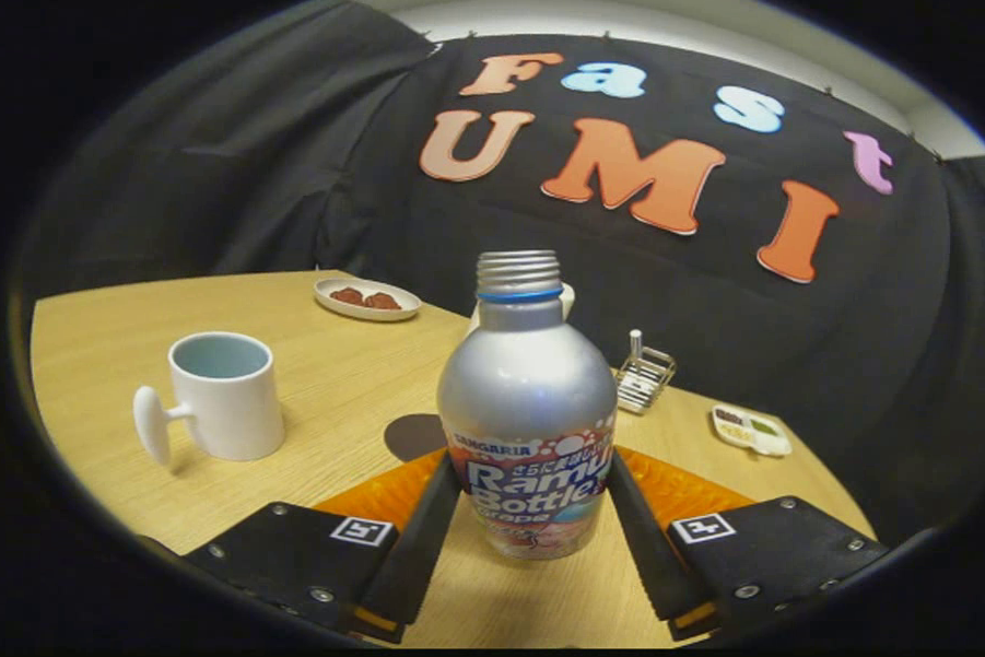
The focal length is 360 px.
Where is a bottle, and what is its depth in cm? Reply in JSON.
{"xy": [527, 401], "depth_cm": 10.1}
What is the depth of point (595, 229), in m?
0.736
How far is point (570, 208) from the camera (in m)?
0.740
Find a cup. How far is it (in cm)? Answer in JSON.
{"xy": [223, 395], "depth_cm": 14.1}
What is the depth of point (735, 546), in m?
0.060
